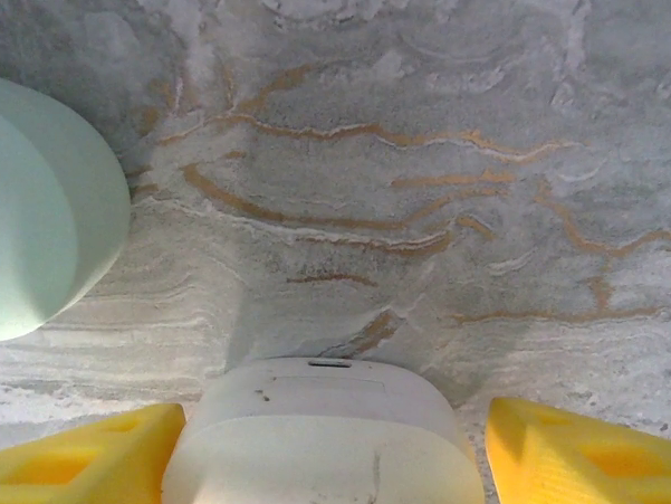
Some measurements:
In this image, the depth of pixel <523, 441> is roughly 0.078 metres.
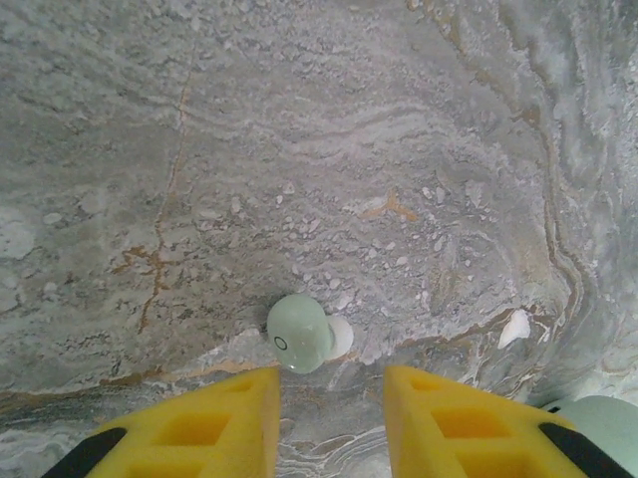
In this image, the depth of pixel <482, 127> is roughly 0.124 metres.
